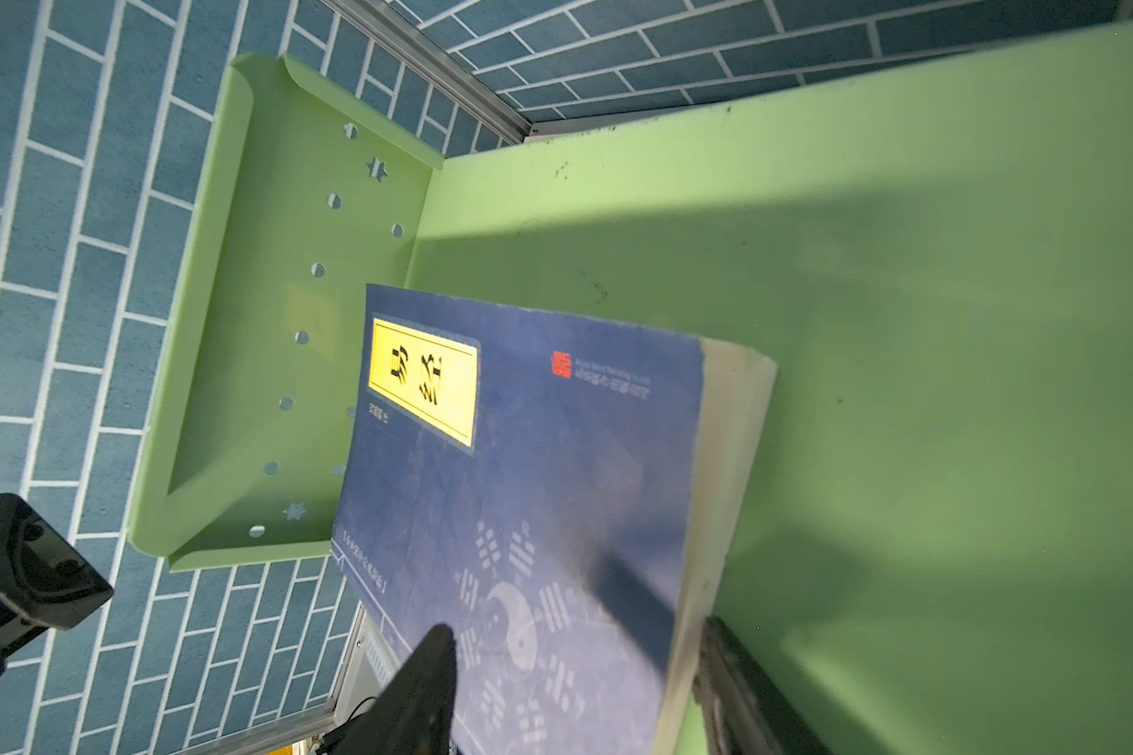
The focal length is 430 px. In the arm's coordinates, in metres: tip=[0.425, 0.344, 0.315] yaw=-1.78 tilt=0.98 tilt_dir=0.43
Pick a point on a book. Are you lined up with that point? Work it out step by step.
Book: at (553, 442)
Where the gripper would land if lowered vertically: (584, 639)
Error right in the picture ~ -0.005 m
Error up in the picture ~ 0.042 m
Picture right, in the arm's axes = (cos(yaw), sin(yaw)) = (cos(-1.78), sin(-1.78)) = (-0.208, -0.978)
Picture up, in the arm's axes = (-sin(yaw), cos(yaw)) = (0.978, -0.208)
Move = error right * picture right + error up * picture up = -0.005 * (-0.208, -0.978) + 0.042 * (0.978, -0.208) = (0.042, -0.004) m
Target = tip + move = (0.425, 0.344) + (0.042, -0.004) = (0.467, 0.340) m
Distance to move = sqrt(0.042**2 + (-0.004)**2) = 0.042 m
Lined up (within 0.02 m)? 0.042 >= 0.02, so no
